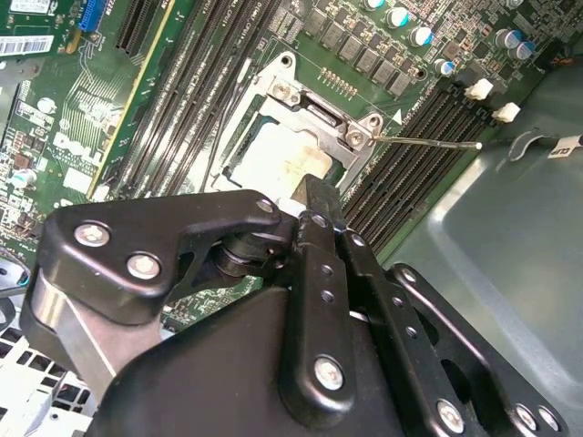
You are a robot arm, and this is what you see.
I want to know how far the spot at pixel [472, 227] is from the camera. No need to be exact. Approximately 19 centimeters.
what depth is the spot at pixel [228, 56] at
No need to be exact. Approximately 18 centimeters.
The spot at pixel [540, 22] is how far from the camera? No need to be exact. Approximately 18 centimeters.
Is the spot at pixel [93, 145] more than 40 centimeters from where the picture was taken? No.
